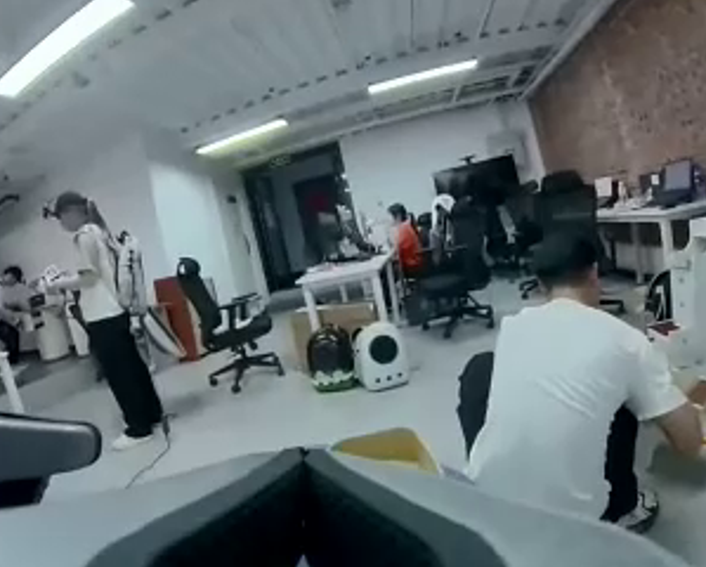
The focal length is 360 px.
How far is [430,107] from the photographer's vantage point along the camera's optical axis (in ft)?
14.65

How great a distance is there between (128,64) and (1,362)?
2.28m

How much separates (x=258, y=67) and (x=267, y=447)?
10.817 ft

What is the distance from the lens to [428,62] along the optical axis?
3.54 meters

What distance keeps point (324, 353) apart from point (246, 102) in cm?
314.3

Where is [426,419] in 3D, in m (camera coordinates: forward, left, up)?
(1.726, -0.372, -0.673)

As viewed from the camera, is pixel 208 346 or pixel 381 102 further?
pixel 381 102

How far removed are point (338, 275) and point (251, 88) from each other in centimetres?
250.1

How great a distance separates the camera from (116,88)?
8.315ft

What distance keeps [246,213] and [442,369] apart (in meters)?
3.58

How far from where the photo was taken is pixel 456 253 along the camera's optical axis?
298.7 cm

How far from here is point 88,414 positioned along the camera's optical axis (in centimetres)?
231.9

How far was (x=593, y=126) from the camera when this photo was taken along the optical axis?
3262 millimetres

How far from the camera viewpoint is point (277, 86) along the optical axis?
141.57 inches

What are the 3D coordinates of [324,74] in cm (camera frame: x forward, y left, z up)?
(359.9, 26.9, 230.3)

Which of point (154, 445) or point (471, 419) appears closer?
point (471, 419)

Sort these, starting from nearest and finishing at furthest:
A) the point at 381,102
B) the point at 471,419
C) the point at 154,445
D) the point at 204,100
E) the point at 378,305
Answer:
the point at 471,419 → the point at 154,445 → the point at 378,305 → the point at 204,100 → the point at 381,102

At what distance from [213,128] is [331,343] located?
322.7 cm

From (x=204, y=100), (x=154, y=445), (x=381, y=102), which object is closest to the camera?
(x=154, y=445)

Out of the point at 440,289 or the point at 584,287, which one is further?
the point at 440,289

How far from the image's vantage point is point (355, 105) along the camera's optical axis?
4.24 meters

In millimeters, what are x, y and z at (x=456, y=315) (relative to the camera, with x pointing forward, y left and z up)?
(3065, -897, -274)

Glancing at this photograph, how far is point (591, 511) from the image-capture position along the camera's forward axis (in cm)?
68.9
